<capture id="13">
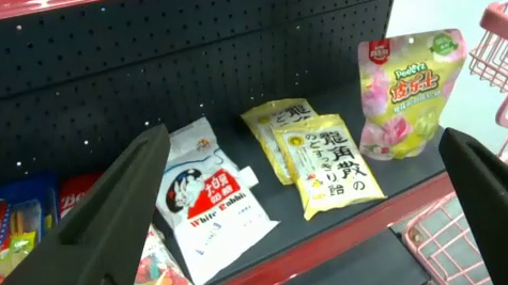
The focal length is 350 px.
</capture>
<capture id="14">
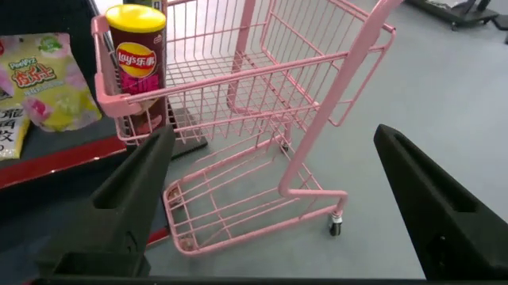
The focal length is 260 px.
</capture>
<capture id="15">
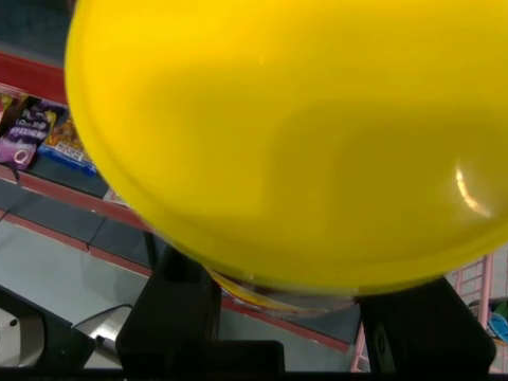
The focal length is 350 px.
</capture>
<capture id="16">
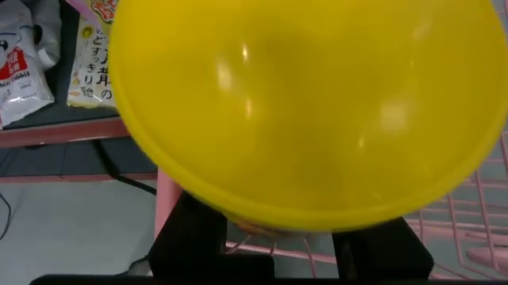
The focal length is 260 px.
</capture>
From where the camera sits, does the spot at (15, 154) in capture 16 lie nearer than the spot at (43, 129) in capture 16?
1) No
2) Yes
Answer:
1)
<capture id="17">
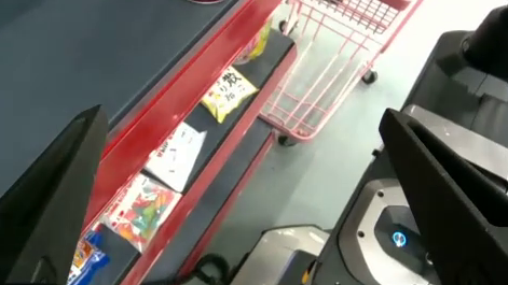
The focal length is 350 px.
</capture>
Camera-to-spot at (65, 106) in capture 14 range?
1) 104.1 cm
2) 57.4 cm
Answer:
2)
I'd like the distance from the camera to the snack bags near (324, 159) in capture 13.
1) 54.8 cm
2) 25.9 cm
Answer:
1)
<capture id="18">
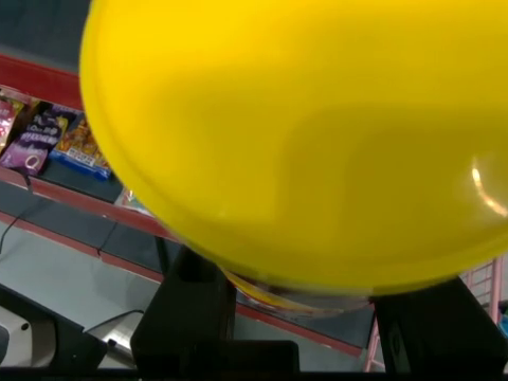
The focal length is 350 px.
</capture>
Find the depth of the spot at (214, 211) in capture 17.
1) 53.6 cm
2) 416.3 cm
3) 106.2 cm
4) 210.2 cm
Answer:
3)
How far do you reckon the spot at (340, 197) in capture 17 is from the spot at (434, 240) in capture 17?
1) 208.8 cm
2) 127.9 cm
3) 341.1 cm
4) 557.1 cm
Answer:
2)
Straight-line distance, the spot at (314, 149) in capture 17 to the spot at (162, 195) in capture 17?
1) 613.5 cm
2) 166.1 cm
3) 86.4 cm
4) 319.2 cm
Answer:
3)
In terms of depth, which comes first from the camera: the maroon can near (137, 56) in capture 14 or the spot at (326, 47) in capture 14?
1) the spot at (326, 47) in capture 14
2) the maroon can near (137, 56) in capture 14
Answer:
2)
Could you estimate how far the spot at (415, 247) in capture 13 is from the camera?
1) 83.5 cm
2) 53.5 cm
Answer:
1)
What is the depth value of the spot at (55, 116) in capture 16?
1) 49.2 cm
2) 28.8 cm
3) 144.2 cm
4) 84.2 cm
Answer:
1)
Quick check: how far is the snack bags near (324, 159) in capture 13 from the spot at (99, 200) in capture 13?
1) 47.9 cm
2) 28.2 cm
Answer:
1)
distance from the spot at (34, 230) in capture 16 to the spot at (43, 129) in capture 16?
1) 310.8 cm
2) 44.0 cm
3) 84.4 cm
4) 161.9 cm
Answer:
3)
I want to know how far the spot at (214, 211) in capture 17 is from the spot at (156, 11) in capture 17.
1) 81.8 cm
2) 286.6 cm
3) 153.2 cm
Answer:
1)
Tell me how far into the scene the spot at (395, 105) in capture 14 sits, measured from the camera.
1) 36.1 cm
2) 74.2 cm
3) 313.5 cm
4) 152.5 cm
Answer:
4)
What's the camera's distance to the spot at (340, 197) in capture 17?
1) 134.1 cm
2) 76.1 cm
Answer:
1)
